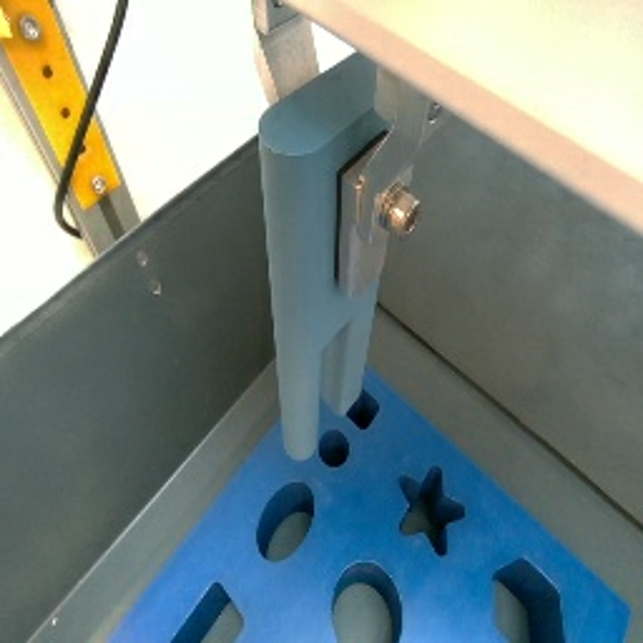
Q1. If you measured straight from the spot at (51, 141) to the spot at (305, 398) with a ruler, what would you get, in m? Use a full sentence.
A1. The segment joining the spot at (51, 141) and the spot at (305, 398) has a length of 0.212 m.

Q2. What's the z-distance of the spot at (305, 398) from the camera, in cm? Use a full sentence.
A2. The spot at (305, 398) has a depth from the camera of 18.5 cm.

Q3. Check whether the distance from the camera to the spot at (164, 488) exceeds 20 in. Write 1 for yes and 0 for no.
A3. 0

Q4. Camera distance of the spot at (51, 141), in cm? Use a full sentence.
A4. The distance from the camera to the spot at (51, 141) is 25.1 cm.

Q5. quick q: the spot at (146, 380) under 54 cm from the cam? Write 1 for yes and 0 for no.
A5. 1

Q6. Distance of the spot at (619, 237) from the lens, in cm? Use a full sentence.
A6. The z-distance from the camera to the spot at (619, 237) is 29.8 cm.

